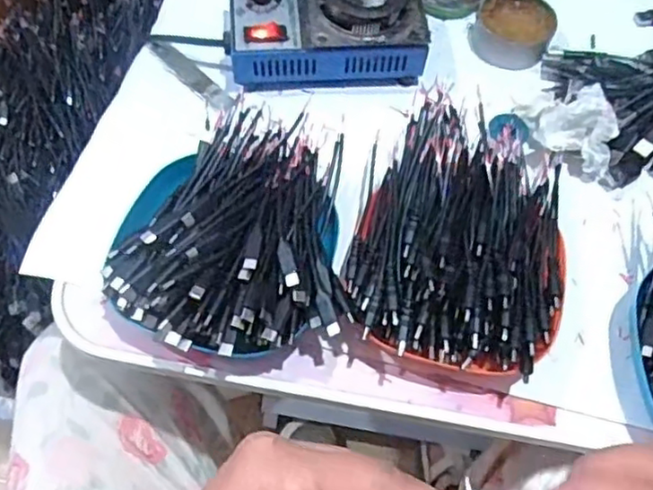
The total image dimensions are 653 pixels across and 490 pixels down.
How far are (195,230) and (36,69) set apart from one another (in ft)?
1.728

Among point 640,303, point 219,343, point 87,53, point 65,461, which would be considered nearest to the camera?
point 219,343

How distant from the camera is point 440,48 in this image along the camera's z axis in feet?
1.833

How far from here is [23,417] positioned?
19.40 inches

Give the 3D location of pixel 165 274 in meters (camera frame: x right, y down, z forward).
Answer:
(-0.093, 0.017, 0.378)

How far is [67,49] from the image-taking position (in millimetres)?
813

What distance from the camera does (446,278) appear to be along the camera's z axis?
1.230 feet

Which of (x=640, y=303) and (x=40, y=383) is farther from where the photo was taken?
(x=40, y=383)

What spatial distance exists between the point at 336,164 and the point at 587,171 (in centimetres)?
19.6

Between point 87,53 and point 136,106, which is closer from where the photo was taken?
point 136,106

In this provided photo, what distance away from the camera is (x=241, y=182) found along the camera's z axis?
1.401ft

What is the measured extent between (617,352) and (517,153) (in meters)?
0.150

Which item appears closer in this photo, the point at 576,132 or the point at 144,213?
the point at 144,213

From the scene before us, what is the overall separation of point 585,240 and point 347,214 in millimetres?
176

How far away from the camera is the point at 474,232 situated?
1.325 ft

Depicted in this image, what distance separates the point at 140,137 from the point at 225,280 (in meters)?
0.174

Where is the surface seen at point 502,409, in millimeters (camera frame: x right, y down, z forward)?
(112, 104, 408)

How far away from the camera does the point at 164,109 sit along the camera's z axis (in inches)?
20.35

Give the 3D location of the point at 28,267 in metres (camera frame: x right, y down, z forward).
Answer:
(-0.202, 0.016, 0.446)

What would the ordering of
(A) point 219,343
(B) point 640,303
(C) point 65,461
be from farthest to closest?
1. (C) point 65,461
2. (B) point 640,303
3. (A) point 219,343

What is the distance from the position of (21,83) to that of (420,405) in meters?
0.657

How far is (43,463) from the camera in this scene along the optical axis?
1.549 ft

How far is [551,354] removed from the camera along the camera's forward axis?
426 millimetres
